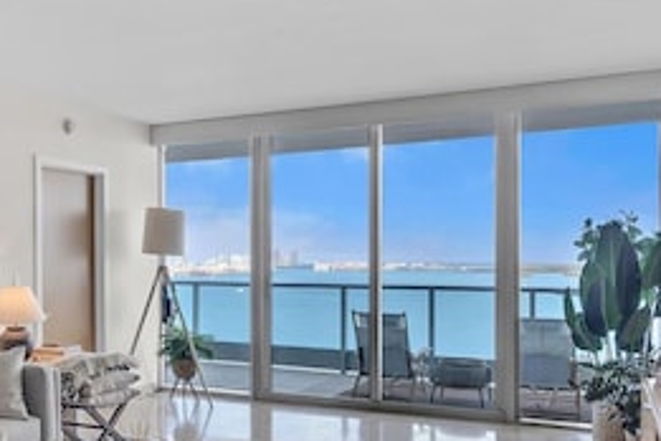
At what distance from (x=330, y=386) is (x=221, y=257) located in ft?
4.91

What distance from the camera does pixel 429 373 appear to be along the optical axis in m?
6.42

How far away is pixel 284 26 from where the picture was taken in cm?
433

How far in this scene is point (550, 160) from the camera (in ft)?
20.3

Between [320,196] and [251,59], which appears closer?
[251,59]

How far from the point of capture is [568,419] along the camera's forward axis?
6123mm

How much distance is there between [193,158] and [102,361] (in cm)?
277

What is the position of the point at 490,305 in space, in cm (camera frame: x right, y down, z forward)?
(115, 66, 626)

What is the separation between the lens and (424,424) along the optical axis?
234 inches

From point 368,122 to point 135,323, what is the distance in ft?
8.71

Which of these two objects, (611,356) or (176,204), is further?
(176,204)

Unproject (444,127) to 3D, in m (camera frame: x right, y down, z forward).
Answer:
(0.82, -0.70, 6.39)

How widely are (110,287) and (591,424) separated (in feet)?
12.4

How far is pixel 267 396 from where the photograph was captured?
6.72m

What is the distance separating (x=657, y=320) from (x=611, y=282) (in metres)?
0.77

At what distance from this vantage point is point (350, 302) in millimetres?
6694

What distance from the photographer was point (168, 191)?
7199mm

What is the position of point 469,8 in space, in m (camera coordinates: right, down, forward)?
(0.65, -1.05, 4.19)

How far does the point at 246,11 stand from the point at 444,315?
328cm

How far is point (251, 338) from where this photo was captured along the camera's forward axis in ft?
22.5
